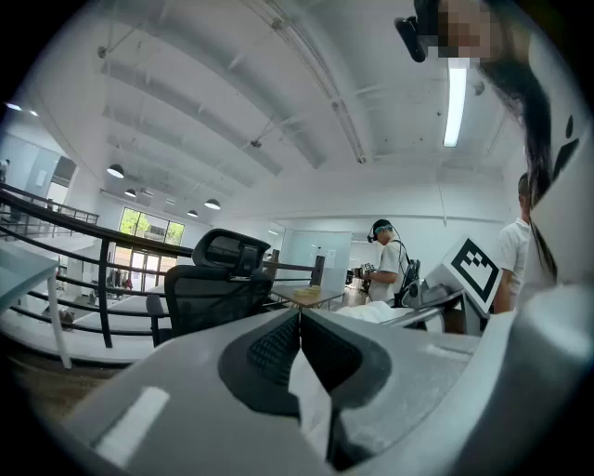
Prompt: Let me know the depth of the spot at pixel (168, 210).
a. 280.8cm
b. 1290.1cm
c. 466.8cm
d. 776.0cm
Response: c

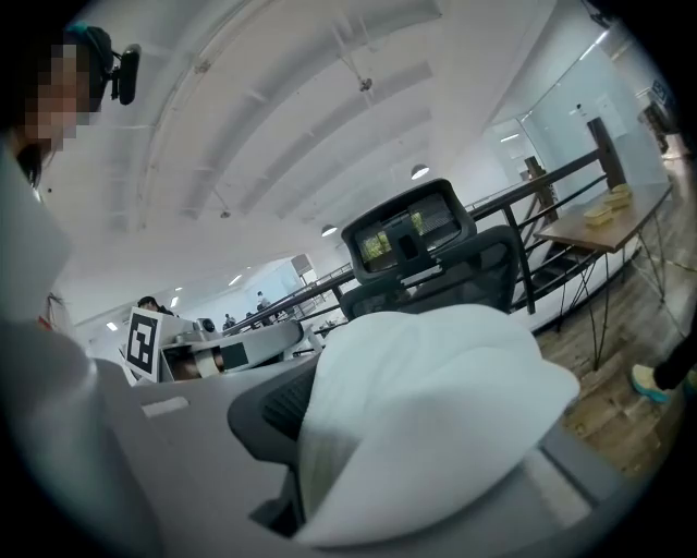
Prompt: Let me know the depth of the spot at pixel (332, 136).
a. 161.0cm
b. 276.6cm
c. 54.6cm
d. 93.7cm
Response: b

